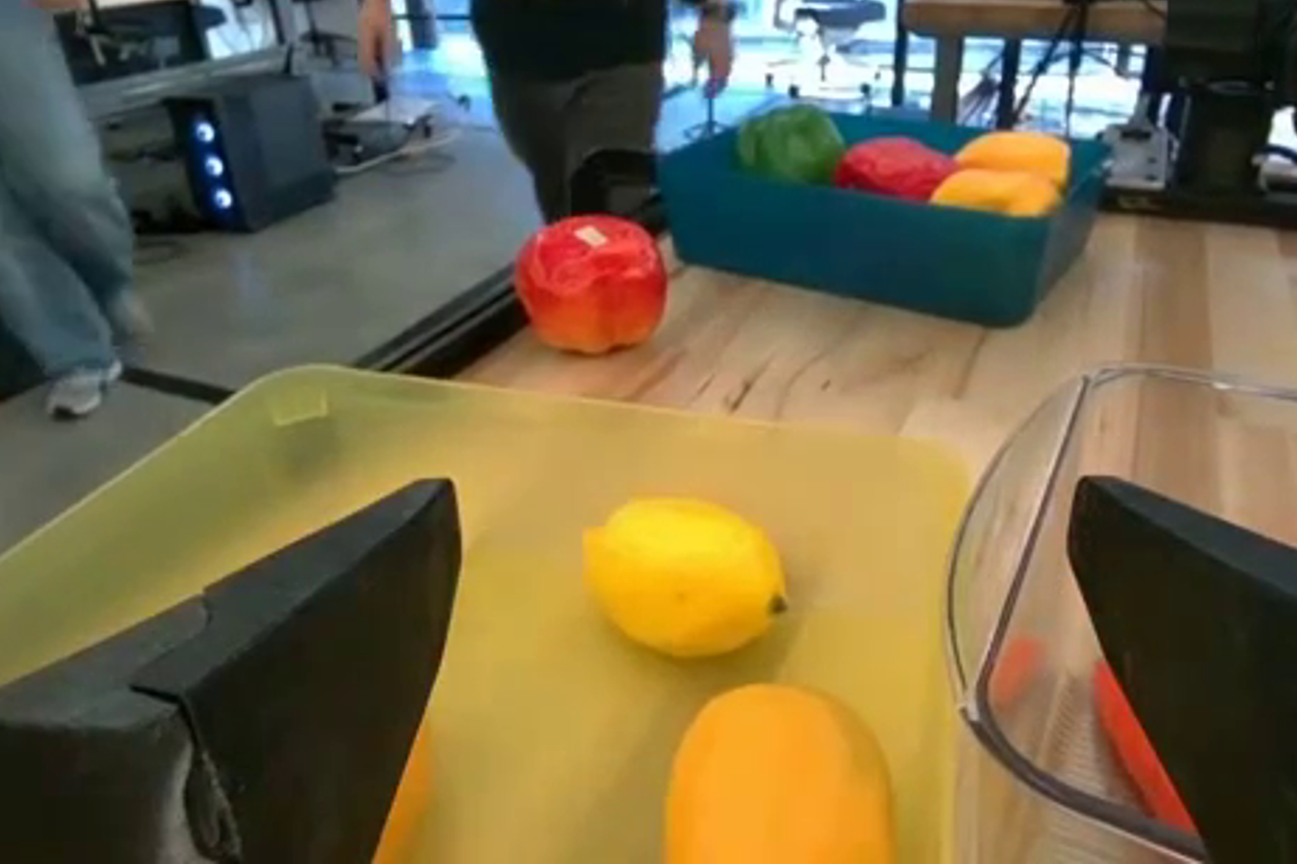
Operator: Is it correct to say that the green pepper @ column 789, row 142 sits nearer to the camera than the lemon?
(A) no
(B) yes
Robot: (A) no
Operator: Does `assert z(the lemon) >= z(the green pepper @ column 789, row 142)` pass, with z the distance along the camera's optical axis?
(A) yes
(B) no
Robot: (B) no
